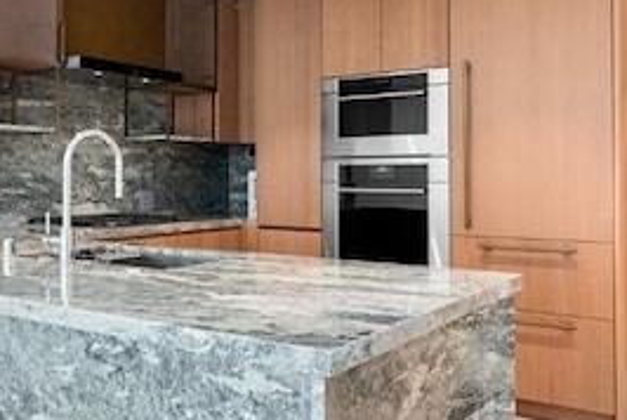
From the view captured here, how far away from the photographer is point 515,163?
3589mm

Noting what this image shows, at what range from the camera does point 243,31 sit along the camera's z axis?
15.4ft

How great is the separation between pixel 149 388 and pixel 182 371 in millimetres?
118

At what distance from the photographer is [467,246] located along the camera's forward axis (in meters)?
3.73

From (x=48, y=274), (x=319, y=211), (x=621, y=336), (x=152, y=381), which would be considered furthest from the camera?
(x=319, y=211)

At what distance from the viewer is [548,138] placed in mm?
3492

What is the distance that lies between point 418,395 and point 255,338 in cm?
55

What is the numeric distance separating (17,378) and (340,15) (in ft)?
9.13

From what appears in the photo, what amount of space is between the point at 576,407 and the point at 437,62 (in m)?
1.73

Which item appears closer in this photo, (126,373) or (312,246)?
(126,373)

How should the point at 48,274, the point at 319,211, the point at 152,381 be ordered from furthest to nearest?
the point at 319,211 > the point at 48,274 > the point at 152,381

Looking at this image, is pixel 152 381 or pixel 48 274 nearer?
pixel 152 381

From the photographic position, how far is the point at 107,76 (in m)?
4.11

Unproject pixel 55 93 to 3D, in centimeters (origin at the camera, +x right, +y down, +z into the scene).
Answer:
(-139, -63, 387)

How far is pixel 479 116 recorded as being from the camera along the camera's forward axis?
12.0ft

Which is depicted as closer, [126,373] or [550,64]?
[126,373]

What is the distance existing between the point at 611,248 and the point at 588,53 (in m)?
0.87

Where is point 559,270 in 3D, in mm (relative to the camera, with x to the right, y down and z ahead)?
(1108, 263, 3514)

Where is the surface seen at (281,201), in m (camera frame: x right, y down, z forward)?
(-0.19, -0.06, 4.33)

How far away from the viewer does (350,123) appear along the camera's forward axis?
4066mm

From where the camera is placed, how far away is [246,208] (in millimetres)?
5112

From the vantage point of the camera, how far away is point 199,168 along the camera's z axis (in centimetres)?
499

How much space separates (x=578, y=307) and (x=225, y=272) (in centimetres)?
204
